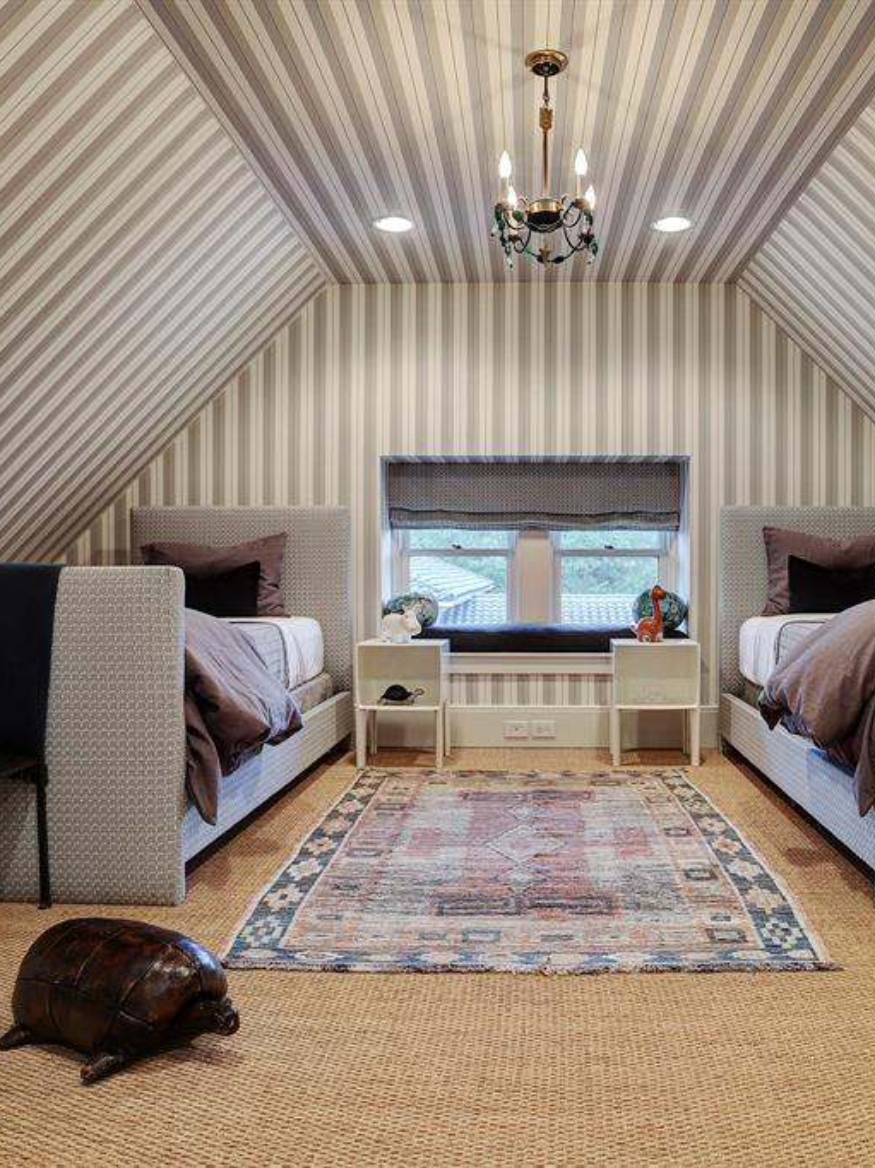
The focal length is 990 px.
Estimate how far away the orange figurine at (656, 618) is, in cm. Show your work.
Edges: (654, 585), (650, 642)
Real size ≈ 25.5 cm
Size in pixels = √((654 − 650)² + (642 − 585)²) = 57 px
Distance from the camera = focal length × real size ÷ size in pixels = 990 × 25.5 ÷ 57 = 442.9 cm
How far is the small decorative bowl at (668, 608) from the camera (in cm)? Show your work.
Edges: (631, 608), (689, 608)
Real size ≈ 27.1 cm
Size in pixels = 689 − 631 = 58 px
Distance from the camera = focal length × real size ÷ size in pixels = 990 × 27.1 ÷ 58 = 462.6 cm
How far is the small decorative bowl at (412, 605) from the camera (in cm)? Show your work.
Edges: (387, 600), (437, 621)
Real size ≈ 26.2 cm
Size in pixels = √((437 − 387)² + (621 − 600)²) = 54 px
Distance from the camera = focal length × real size ÷ size in pixels = 990 × 26.2 ÷ 54 = 480.3 cm
